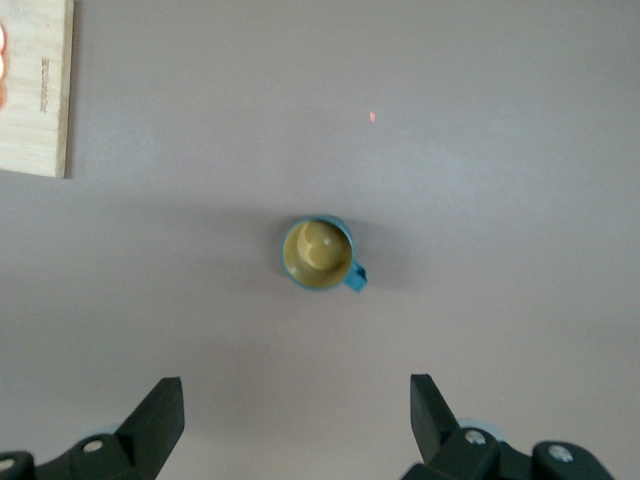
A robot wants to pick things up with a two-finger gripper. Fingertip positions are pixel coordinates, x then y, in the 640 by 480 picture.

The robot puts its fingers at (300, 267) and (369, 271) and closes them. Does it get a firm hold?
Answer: No

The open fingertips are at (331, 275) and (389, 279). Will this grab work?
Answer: No

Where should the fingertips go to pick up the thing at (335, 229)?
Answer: [[308, 290], [362, 247]]

